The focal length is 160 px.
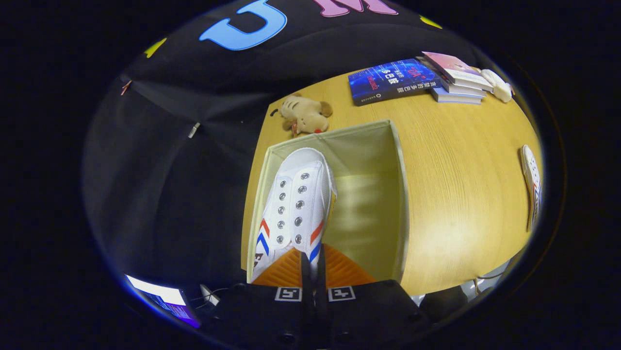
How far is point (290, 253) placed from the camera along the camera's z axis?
0.121m

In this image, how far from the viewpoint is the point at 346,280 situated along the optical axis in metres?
0.082

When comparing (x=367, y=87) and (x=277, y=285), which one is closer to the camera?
(x=277, y=285)

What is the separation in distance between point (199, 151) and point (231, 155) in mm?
221

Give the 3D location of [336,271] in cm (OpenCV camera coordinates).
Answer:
(1.6, 7.2, 9.3)

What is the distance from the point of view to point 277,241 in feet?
0.449

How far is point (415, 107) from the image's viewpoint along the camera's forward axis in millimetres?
316

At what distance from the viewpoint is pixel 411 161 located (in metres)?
0.287

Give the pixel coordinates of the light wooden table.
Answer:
[461, 194]

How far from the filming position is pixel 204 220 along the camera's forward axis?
668 mm

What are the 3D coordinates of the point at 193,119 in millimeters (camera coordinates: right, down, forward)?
(-713, -416, 671)

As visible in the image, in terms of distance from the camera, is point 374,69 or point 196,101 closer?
point 374,69

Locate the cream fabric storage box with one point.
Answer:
(399, 194)

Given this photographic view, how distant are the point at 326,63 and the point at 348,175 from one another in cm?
58.8

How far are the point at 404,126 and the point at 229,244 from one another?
977 millimetres

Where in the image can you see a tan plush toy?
(302, 114)

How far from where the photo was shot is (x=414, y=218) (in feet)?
0.801

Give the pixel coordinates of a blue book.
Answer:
[393,80]

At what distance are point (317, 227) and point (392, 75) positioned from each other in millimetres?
487

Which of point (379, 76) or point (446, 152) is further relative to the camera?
point (379, 76)

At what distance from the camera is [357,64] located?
0.493m
